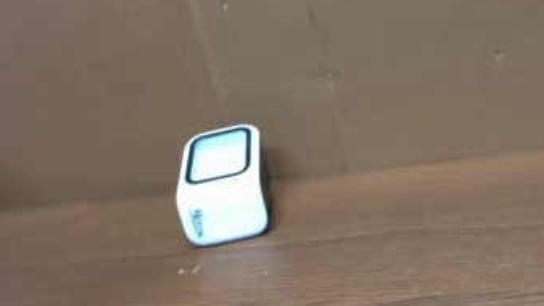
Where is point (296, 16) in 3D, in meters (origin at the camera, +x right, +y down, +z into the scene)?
(0.030, -0.152, 0.600)

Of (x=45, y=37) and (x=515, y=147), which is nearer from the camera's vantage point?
(x=515, y=147)

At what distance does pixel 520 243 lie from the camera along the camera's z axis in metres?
0.41

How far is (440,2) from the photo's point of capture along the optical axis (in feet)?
1.76

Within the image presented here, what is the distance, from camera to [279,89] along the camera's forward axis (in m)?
0.64

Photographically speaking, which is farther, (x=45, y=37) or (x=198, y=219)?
(x=45, y=37)

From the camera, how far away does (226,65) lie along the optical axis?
2.151ft

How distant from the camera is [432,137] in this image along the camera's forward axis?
60.0cm

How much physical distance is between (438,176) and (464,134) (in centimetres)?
6.1

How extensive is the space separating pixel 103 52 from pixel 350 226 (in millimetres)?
398

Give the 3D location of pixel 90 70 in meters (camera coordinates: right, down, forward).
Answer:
(-0.230, -0.106, 0.728)

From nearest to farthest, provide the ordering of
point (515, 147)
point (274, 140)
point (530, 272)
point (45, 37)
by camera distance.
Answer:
point (530, 272), point (515, 147), point (274, 140), point (45, 37)

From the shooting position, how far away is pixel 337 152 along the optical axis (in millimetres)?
652

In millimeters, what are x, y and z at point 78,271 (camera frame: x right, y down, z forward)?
(-209, 130, 600)

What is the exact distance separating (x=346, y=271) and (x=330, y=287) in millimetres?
25

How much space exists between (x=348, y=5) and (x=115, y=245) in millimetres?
380

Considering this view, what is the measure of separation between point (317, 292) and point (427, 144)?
0.852 ft

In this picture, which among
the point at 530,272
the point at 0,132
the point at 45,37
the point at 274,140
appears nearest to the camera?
the point at 530,272

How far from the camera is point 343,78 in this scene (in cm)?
60.9

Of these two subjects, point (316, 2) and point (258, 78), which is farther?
point (258, 78)

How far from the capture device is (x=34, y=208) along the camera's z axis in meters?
0.84

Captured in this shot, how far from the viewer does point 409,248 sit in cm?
45.3

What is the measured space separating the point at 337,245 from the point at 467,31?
266 millimetres
